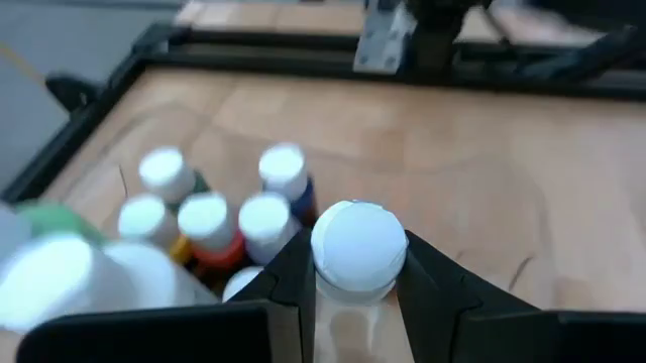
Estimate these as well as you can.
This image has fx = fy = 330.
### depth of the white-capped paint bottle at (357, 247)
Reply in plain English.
The white-capped paint bottle at (357, 247) is at a depth of 8.8 cm.

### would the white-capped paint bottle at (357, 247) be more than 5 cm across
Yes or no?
No

